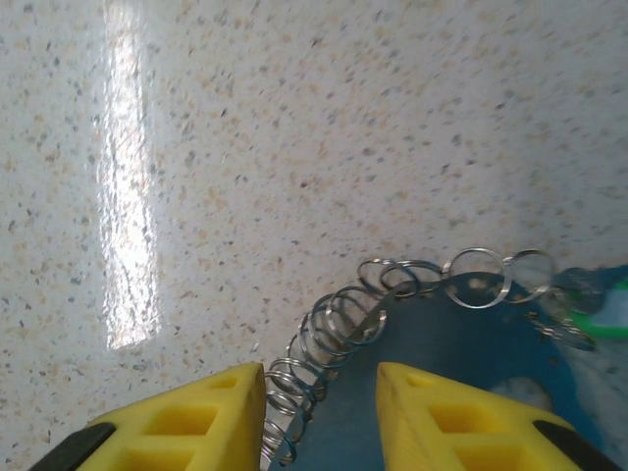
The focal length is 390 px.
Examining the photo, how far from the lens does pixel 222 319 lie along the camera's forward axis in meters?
0.147

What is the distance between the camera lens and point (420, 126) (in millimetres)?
146

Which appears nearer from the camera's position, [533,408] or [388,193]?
[533,408]

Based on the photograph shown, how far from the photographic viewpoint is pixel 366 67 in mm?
145

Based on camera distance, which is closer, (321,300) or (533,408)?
(533,408)

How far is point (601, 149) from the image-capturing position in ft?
0.484

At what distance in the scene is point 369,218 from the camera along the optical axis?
14.7 cm

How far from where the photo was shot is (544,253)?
5.86 inches

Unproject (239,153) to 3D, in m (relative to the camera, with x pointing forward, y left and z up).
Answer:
(0.145, 0.029, 0.032)

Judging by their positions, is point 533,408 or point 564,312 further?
point 564,312

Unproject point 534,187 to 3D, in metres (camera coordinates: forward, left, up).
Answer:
(0.148, -0.085, 0.020)

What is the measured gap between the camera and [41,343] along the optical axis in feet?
0.478

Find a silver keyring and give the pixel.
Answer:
[329, 332]

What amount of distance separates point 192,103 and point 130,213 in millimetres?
48

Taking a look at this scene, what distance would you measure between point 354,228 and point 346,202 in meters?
0.010

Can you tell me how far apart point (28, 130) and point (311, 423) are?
6.08 inches

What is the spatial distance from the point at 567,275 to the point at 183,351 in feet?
0.502

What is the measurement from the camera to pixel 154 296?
0.146 meters
